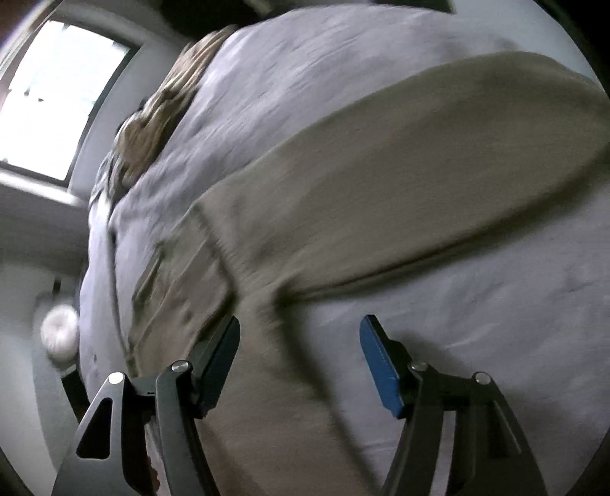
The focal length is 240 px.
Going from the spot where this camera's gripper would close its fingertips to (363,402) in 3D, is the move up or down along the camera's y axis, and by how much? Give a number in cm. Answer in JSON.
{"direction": "down", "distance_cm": 5.6}

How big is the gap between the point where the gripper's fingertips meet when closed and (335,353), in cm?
4.0

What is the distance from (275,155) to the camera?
0.688 feet

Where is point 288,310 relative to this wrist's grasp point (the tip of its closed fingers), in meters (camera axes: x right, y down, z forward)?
(-0.009, 0.002, 0.050)

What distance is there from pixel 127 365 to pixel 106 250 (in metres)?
0.431

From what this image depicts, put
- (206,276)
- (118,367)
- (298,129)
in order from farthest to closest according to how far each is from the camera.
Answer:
(118,367), (206,276), (298,129)

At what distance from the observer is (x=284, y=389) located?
6.72 inches

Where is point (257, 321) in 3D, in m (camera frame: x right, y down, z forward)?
(-0.036, 0.052, 0.199)

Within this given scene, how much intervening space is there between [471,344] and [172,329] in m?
0.335

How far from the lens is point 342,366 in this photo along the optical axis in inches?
5.69

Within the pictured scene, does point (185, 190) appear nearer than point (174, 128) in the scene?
Yes

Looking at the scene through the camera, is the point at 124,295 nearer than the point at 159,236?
No

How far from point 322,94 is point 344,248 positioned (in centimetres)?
15.0

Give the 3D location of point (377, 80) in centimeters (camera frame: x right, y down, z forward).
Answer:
(6.6, -15.1, 14.7)

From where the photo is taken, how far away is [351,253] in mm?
154

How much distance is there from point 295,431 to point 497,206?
0.699 feet

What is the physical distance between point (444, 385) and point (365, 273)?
0.090 meters

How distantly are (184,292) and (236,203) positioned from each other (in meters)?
0.137

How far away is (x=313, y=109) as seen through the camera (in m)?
0.185

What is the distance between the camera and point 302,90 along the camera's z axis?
195mm

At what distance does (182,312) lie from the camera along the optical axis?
274 mm

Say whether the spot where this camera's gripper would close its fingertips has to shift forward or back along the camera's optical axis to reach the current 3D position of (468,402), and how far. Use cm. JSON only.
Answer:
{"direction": "back", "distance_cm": 7.6}

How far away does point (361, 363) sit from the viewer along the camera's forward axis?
13.7cm

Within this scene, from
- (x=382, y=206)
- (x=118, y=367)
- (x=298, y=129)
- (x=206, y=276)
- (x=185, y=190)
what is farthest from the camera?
(x=118, y=367)

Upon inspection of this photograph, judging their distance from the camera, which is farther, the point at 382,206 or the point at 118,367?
the point at 118,367

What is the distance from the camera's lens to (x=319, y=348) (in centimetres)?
15.8

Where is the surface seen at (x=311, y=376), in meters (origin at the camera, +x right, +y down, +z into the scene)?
(0.009, 0.084, 0.157)
